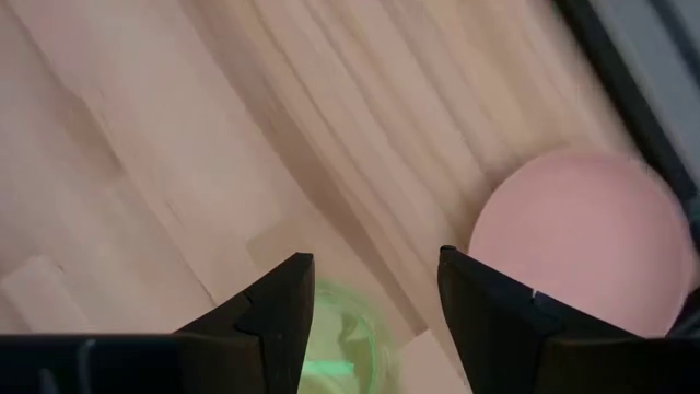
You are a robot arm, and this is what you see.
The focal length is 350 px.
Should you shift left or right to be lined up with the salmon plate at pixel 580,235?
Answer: Right.
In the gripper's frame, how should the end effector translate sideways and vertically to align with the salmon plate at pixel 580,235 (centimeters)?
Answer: 21.1 cm to the right, 9.5 cm down.
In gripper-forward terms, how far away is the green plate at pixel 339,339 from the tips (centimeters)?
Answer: About 15.4 cm.
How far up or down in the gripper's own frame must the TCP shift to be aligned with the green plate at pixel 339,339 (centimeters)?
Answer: 17.2 cm down.
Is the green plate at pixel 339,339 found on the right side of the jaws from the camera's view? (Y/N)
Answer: N.
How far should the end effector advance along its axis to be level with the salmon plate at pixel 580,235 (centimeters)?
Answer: About 20.6 cm.
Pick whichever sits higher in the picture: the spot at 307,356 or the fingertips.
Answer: The fingertips.
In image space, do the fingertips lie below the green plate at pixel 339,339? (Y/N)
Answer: N.
